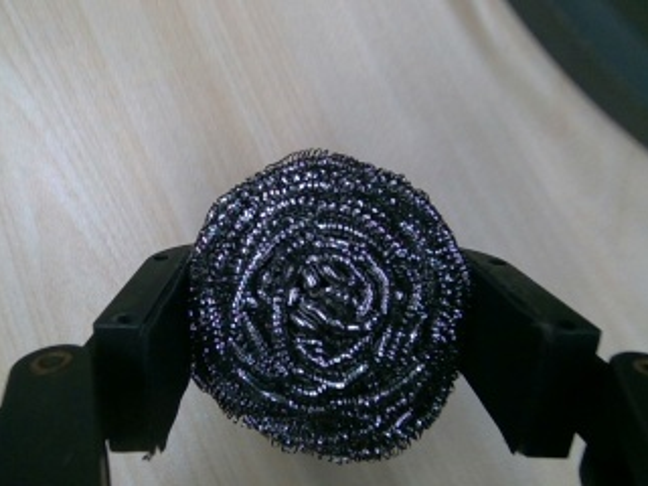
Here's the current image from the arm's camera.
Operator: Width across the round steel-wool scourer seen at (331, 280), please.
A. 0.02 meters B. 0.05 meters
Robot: B
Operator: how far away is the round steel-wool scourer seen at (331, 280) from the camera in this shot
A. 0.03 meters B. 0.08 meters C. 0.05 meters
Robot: B
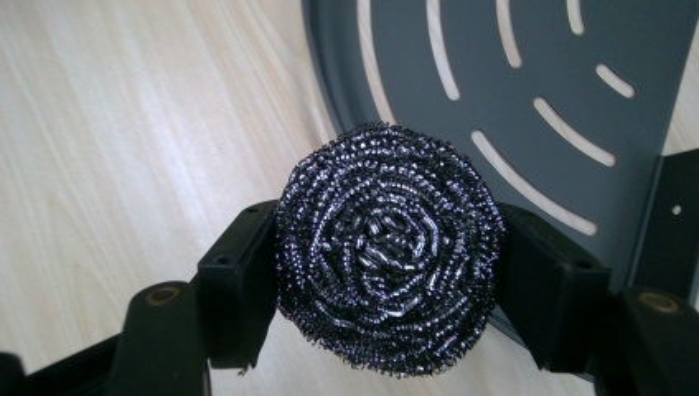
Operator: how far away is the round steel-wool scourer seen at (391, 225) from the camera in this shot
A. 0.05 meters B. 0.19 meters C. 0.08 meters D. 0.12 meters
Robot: C
